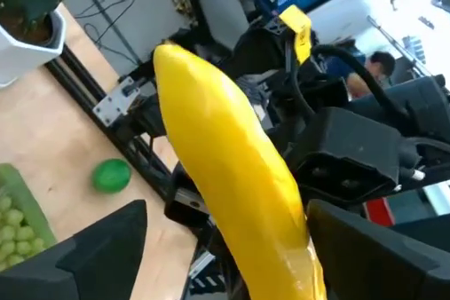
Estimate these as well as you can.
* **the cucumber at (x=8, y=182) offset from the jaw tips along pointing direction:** 27.9 cm
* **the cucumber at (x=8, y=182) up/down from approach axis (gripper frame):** down 11.2 cm
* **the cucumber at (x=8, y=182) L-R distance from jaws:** left 28.7 cm
